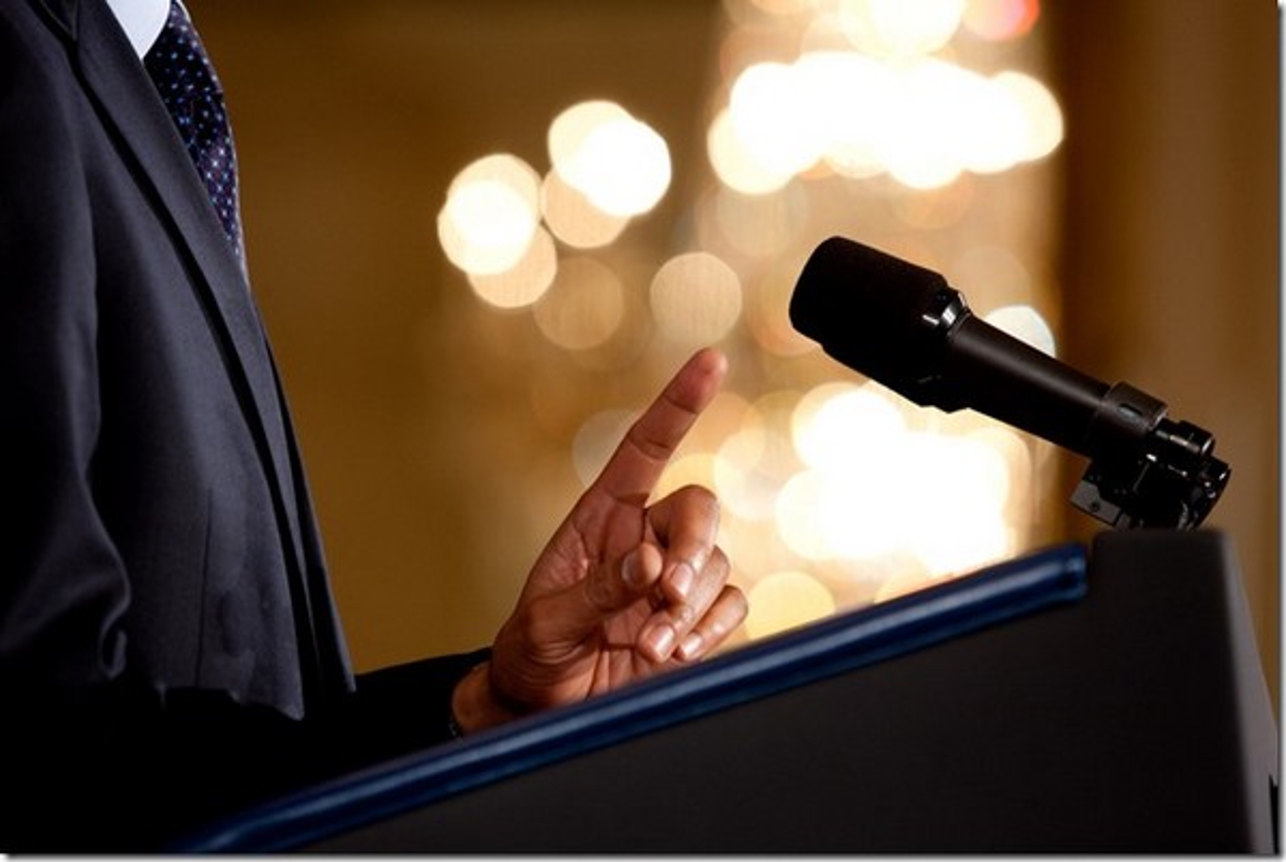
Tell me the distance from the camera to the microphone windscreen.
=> 117.8 centimeters
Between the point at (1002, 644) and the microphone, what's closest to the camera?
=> The point at (1002, 644)
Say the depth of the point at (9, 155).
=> 118.0 centimeters
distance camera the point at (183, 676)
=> 122.0 centimeters
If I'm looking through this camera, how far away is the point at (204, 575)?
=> 124.4 centimeters
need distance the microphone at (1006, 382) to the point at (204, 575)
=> 38.0 centimeters
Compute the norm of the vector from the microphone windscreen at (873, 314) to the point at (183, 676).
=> 34.7 centimeters
